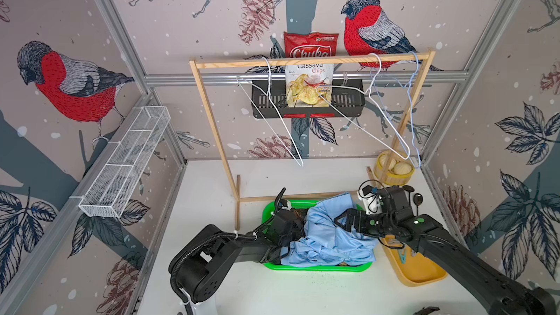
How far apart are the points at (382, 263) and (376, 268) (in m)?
0.034
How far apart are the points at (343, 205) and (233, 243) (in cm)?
48.9
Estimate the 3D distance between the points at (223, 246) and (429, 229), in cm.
45.6
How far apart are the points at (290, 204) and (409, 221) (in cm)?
41.6
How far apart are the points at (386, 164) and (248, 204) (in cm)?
57.1
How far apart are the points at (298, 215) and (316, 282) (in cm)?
23.4
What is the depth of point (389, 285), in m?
0.859
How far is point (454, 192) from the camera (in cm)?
107.3
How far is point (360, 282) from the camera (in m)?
0.866
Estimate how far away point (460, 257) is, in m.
0.499
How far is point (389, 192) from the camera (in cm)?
63.6
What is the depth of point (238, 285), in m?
0.865
